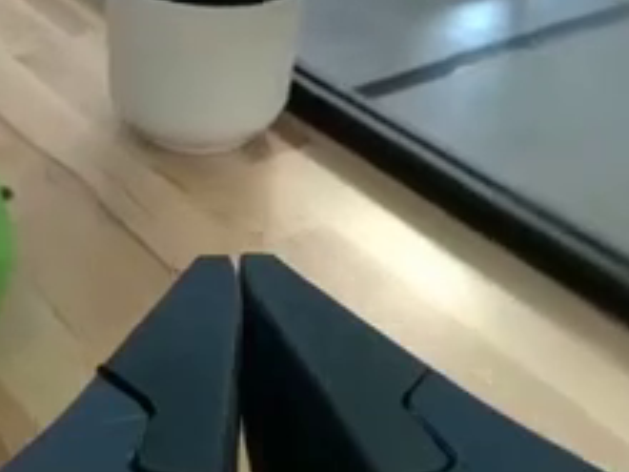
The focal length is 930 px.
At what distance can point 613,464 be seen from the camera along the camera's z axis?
334 millimetres

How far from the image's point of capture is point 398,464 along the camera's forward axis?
6.5 centimetres

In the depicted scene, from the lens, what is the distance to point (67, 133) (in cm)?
45.4

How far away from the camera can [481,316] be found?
1.265ft

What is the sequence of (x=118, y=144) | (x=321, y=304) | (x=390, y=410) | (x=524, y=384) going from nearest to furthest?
1. (x=390, y=410)
2. (x=321, y=304)
3. (x=524, y=384)
4. (x=118, y=144)

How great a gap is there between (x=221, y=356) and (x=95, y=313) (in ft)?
0.934

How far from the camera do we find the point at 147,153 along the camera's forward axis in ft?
1.470

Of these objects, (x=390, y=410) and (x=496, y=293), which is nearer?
(x=390, y=410)

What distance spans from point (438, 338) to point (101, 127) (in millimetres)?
203

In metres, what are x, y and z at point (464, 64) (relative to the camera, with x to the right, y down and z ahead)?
(0.397, -0.471, 2.591)

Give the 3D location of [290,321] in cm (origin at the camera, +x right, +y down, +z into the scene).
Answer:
(-0.3, 0.8, 8.8)

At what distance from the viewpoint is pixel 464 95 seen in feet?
8.026

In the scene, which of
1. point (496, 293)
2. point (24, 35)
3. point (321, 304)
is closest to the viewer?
point (321, 304)

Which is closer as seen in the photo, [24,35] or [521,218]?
[521,218]

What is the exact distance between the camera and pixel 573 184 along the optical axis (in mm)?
2149

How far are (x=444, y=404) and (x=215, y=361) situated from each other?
0.018 metres

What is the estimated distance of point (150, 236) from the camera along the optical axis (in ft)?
1.298

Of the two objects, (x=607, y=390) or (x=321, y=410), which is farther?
(x=607, y=390)

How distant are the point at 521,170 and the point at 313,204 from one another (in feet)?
5.907

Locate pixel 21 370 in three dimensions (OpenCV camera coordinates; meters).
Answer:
(-0.104, 0.048, 0.324)

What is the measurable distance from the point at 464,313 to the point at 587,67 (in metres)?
2.418

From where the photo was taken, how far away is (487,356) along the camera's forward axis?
1.206 ft

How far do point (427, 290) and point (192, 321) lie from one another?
0.313 meters
